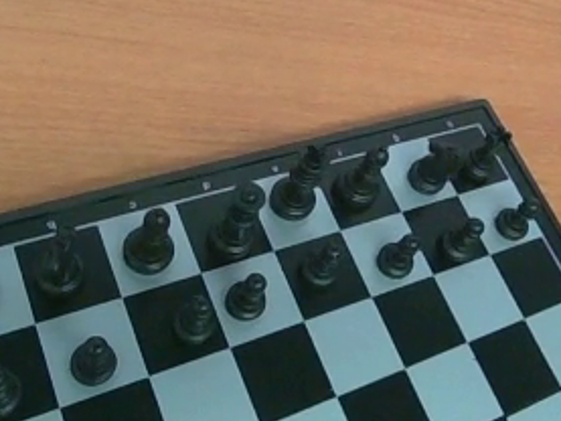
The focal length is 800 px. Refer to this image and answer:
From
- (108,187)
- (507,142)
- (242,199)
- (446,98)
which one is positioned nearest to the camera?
(242,199)

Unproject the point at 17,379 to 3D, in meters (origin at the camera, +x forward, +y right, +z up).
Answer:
(0.278, -0.088, -0.056)

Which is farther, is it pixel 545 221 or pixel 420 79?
pixel 420 79

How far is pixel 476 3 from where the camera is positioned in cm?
44.8

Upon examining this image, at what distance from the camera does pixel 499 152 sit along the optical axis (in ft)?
1.26

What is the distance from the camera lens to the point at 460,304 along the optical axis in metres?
0.34

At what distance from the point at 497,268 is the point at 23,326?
19.6 centimetres

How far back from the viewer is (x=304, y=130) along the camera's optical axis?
0.38 m

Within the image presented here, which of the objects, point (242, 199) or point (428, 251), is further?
point (428, 251)

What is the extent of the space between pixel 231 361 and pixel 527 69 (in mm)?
245

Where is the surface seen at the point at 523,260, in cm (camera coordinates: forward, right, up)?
(35.5, 11.0, -2.2)

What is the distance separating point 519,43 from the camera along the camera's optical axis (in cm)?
44.2

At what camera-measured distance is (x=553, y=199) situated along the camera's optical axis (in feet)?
1.30

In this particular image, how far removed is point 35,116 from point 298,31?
139 mm

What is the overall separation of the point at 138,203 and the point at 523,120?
0.697ft

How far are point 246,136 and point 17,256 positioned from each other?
0.12 m

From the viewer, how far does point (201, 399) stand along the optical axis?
11.56 inches

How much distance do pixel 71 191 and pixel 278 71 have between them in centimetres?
11.8

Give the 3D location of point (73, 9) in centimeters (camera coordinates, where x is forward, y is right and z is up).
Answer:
(37.8, -9.8, 9.6)

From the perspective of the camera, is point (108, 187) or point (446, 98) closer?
point (108, 187)

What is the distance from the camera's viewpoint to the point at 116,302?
0.30 metres

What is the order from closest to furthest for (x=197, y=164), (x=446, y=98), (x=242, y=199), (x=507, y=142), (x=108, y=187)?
(x=242, y=199) < (x=108, y=187) < (x=197, y=164) < (x=507, y=142) < (x=446, y=98)

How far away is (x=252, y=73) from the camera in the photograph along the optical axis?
385mm
